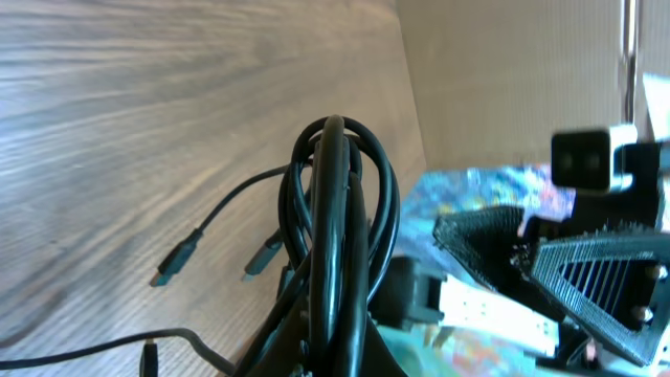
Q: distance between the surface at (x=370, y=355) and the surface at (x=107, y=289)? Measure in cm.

28.5

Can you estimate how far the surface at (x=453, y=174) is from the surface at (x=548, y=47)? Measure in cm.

37.3

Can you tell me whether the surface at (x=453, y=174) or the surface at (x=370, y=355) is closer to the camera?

surface at (x=370, y=355)

